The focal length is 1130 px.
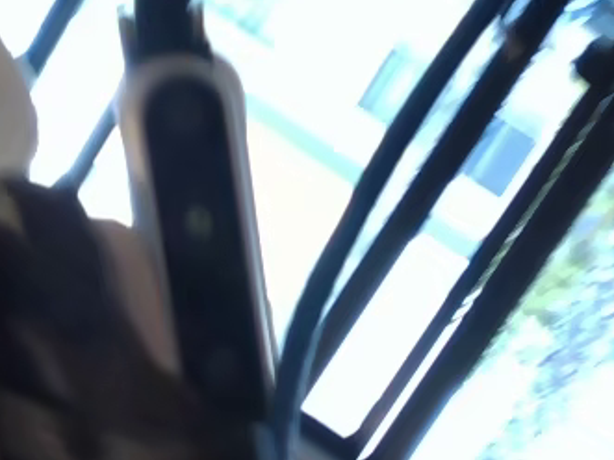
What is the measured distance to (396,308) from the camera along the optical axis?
8.031ft

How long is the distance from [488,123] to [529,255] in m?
0.30

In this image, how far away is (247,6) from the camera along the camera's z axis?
2.92 metres

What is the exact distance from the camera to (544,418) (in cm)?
266.1

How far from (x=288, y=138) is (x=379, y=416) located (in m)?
0.80

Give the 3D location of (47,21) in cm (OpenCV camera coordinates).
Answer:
(-62.6, -50.2, 277.5)

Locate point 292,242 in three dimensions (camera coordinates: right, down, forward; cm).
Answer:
(-3.7, 3.0, 277.0)

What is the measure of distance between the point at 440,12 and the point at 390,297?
2.990 feet

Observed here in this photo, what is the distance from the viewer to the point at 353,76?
2913mm

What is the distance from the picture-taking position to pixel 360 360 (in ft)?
7.95

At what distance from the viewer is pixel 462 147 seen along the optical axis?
2.42 metres

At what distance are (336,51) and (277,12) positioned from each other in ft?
0.59

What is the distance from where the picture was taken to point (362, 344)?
242.9 centimetres

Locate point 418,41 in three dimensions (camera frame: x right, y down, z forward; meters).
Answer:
(0.289, -0.488, 2.954)

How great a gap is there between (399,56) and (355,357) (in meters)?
0.90

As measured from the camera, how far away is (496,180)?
251.1 cm

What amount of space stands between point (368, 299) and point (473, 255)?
0.26 m

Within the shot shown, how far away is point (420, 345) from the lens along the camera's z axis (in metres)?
2.44
